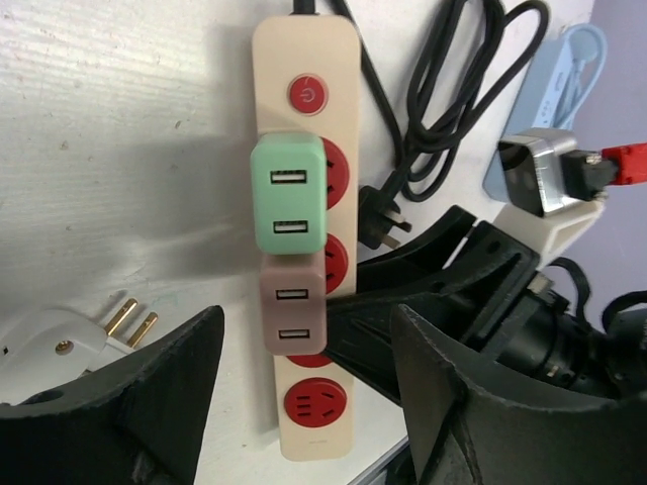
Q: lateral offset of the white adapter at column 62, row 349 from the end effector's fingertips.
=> Left 9 centimeters.
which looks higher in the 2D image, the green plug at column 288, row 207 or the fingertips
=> The green plug at column 288, row 207.
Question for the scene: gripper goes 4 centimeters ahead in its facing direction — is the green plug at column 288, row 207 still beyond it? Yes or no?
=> No.
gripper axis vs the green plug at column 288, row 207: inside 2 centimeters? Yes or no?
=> No.
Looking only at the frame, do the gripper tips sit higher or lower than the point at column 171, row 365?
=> Higher.
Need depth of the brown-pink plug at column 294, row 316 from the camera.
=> 16 centimeters.
